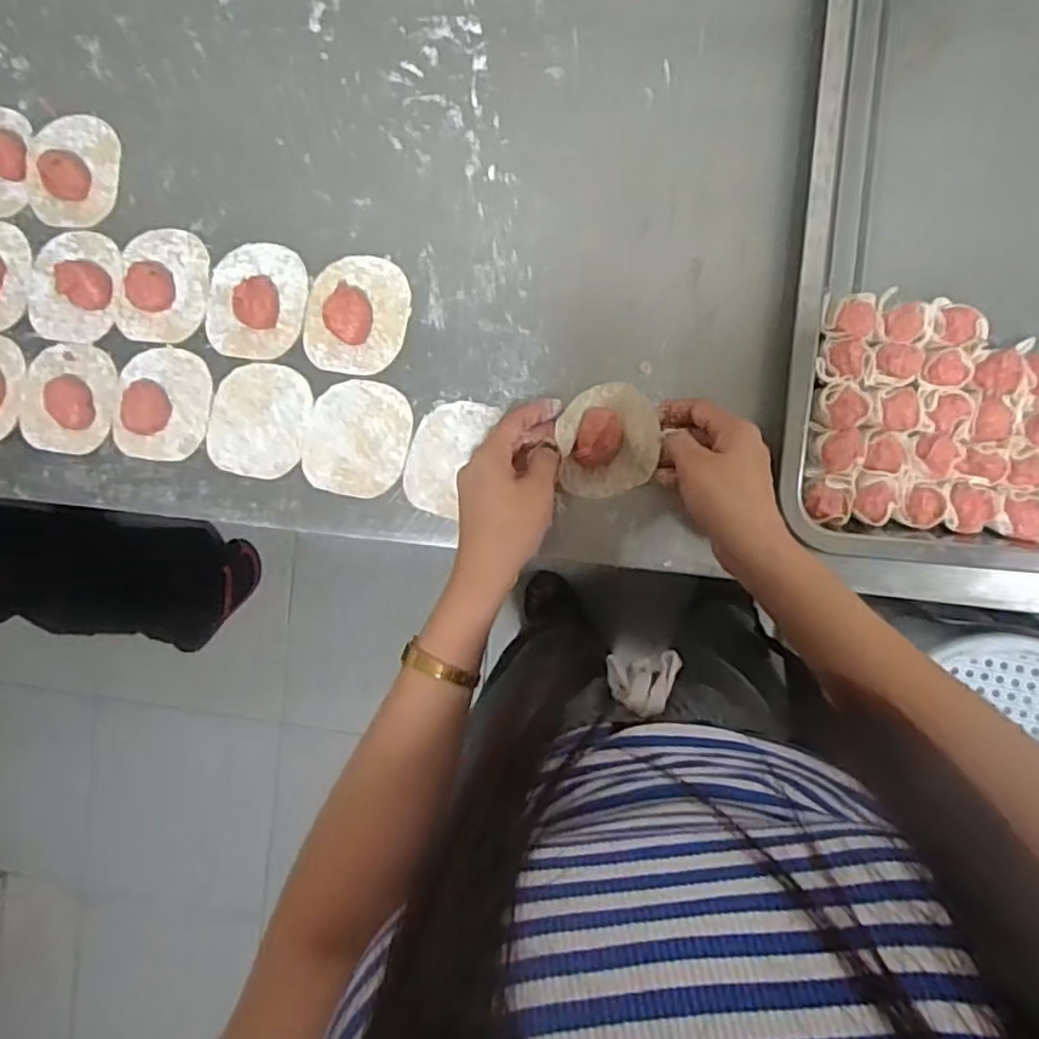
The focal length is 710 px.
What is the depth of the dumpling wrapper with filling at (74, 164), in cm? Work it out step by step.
Edge pixels: (76, 114), (75, 229)
Physical size ≈ 9.0 cm
Size in the image = √((76 - 75)² + (229 - 114)²) = 115 px
Distance = focal length · physical size / size in the image = 710 · 9.0 / 115 = 55.6 cm
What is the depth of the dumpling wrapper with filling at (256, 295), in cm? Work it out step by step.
Edge pixels: (256, 243), (256, 361)
Physical size ≈ 8.9 cm
Size in the image = 361 - 243 = 118 px
Distance = focal length · physical size / size in the image = 710 · 8.9 / 118 = 53.6 cm
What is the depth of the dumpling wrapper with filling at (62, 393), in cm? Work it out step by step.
Edge pixels: (70, 344), (70, 456)
Physical size ≈ 8.7 cm
Size in the image = 456 - 344 = 112 px
Distance = focal length · physical size / size in the image = 710 · 8.7 / 112 = 55.2 cm
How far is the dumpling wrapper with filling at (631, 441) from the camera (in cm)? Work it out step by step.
Edge pixels: (608, 383), (608, 498)
Physical size ≈ 8.1 cm
Size in the image = 498 - 383 = 115 px
Distance = focal length · physical size / size in the image = 710 · 8.1 / 115 = 50.0 cm
